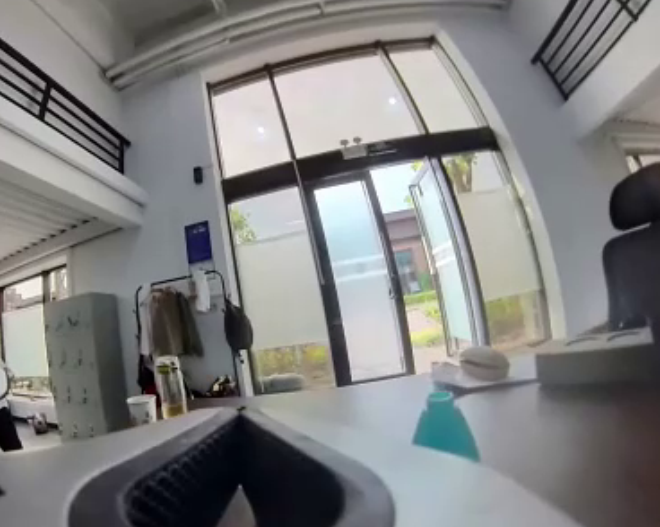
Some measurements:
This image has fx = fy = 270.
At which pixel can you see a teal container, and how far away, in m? (447, 423), 0.22 meters
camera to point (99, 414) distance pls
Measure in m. 1.86 meters
